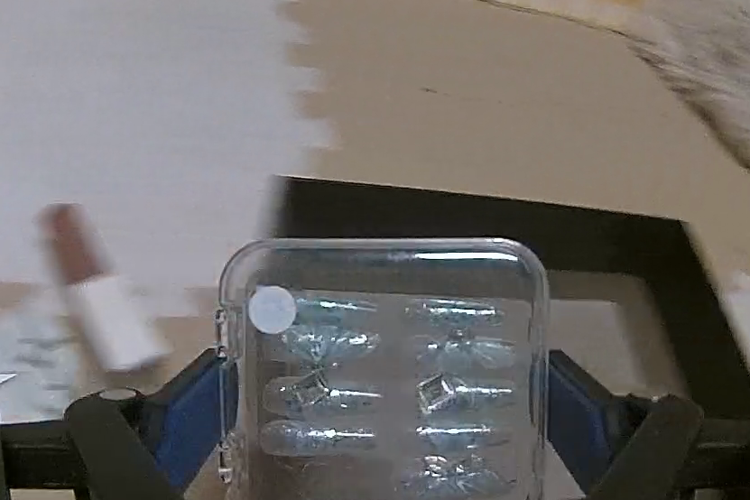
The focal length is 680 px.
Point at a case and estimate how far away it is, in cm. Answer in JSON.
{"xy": [384, 412], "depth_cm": 13.4}
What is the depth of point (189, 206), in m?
0.31
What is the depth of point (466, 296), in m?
0.14
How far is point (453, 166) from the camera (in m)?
0.38
